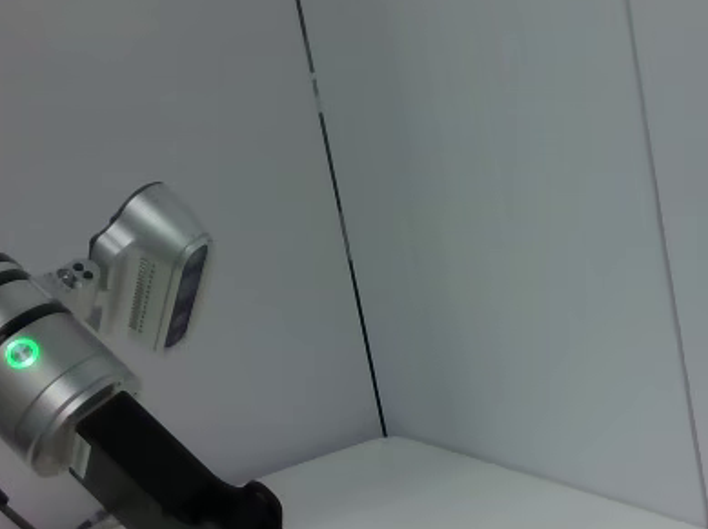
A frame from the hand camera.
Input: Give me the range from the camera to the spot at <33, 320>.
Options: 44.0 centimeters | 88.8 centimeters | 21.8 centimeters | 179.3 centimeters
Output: 44.0 centimeters
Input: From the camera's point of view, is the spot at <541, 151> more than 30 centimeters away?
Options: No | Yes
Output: Yes
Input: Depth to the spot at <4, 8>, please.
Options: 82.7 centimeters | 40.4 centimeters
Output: 82.7 centimeters
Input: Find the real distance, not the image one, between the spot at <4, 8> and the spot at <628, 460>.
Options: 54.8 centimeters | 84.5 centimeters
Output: 54.8 centimeters
